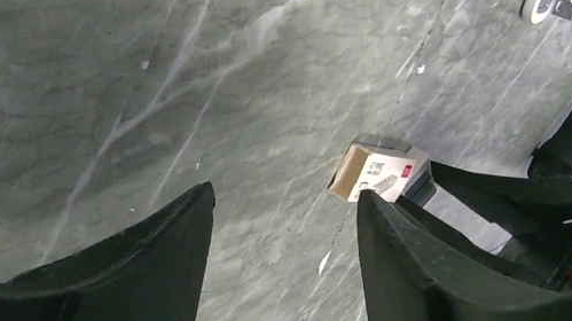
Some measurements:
Are you pointing at the sleeve at (378, 172) closely enough that the miss is under 4.7 cm?
(a) Yes (b) No
Answer:
b
Please tell me the depth of the sleeve at (378, 172) as seen from the camera.
(a) 3.7 cm (b) 25.1 cm (c) 7.0 cm (d) 13.2 cm
Answer:
b
